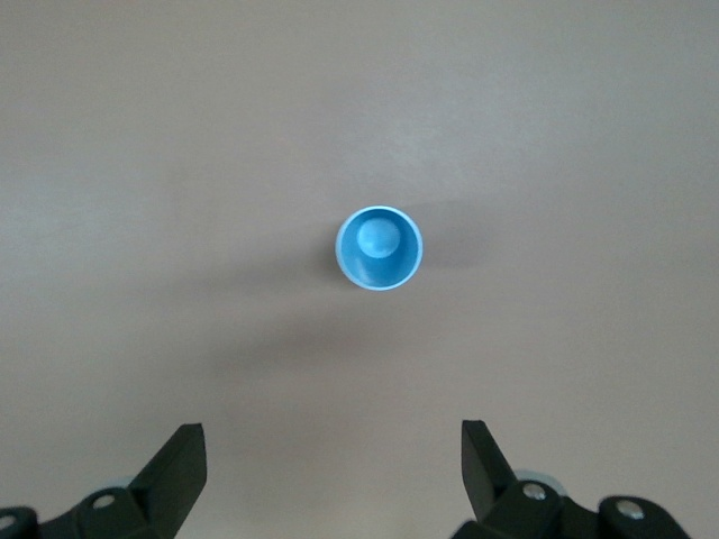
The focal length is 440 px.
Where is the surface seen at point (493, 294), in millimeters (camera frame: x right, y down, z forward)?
(155, 28, 513)

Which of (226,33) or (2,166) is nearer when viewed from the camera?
(226,33)

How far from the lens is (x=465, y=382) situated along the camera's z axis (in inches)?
20.94

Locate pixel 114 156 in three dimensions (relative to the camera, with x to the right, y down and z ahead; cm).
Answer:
(-28.8, -13.3, 50.1)

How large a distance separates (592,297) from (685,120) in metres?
0.215

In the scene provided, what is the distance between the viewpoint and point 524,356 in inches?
20.63

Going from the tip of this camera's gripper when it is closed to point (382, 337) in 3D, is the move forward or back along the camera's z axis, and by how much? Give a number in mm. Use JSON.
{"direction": "forward", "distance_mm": 362}

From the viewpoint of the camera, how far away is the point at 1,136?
19.74 inches

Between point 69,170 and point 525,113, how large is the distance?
0.528m

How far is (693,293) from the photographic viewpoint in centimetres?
50.3

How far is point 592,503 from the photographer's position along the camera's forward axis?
0.554 metres

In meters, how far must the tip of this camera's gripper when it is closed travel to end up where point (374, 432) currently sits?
0.411

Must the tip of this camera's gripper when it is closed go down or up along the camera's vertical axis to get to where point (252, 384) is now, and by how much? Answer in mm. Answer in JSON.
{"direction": "down", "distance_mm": 82}

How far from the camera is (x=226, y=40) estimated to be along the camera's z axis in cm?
47.5

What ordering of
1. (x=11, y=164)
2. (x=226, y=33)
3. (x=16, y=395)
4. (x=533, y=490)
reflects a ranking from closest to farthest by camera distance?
(x=533, y=490) < (x=226, y=33) < (x=11, y=164) < (x=16, y=395)

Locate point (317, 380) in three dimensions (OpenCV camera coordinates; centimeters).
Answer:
(-5.6, 13.5, 53.8)

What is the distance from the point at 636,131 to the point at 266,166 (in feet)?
1.358

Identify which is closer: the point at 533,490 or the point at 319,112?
the point at 533,490

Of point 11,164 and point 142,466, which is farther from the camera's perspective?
point 142,466

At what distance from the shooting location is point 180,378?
1.786 feet

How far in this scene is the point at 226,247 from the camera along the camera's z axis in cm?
51.4

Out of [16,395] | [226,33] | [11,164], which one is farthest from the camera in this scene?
[16,395]

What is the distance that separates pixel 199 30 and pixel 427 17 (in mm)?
250

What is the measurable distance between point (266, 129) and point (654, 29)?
0.430 metres

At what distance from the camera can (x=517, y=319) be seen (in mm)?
517

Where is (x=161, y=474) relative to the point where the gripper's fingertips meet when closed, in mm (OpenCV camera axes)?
(-44, -5, -47)

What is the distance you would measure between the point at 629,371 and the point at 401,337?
0.918ft
